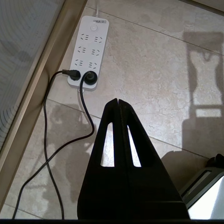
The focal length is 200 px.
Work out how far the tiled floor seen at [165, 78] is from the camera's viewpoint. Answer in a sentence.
The z-distance from the camera to the tiled floor seen at [165, 78] is 25.3 in.
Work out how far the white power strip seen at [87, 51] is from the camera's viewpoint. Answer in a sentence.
The z-distance from the camera to the white power strip seen at [87, 51] is 23.8 in.
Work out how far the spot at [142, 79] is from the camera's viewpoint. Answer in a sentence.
The z-distance from the camera to the spot at [142, 79] is 25.1 in.
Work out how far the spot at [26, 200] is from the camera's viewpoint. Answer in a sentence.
The z-distance from the camera to the spot at [26, 200] is 22.3 in.
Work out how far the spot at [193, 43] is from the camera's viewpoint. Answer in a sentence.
The z-distance from the camera to the spot at [193, 43] is 26.1 in.
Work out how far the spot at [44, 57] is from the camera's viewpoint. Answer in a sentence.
The z-distance from the camera to the spot at [44, 57] is 19.8 in.
